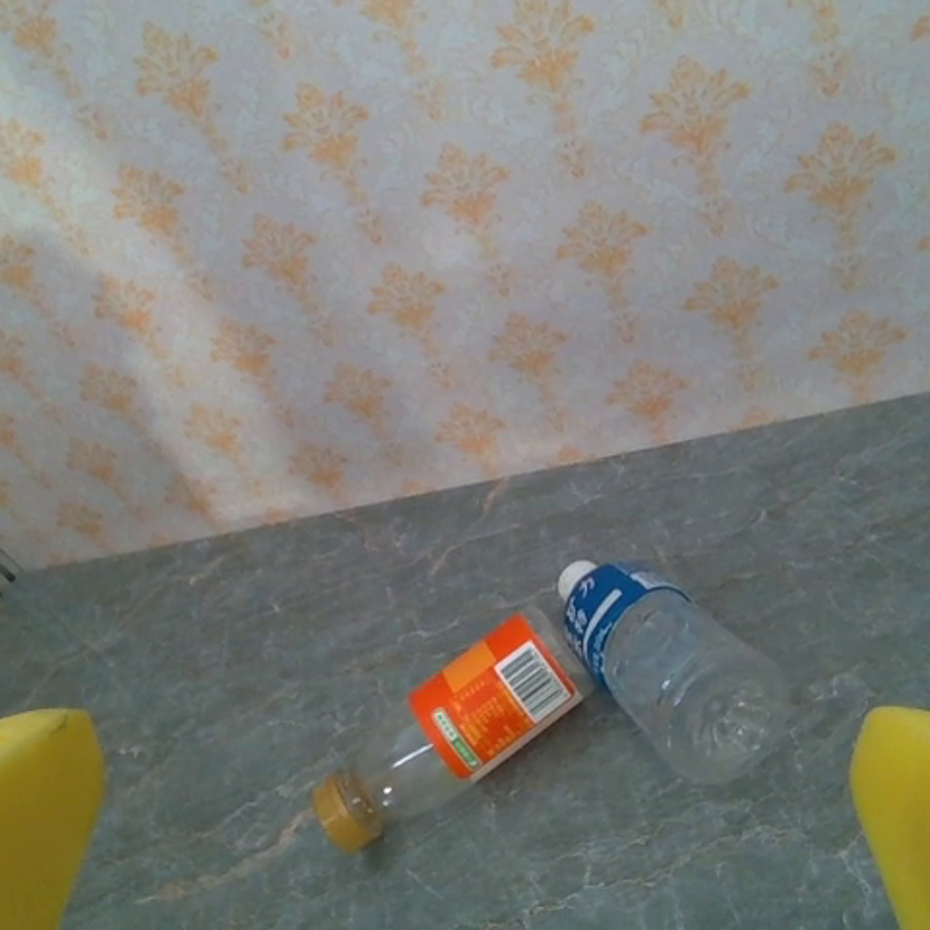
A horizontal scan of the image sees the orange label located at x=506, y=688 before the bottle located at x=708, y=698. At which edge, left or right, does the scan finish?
right
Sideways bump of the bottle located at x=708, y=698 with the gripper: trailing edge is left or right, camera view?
left
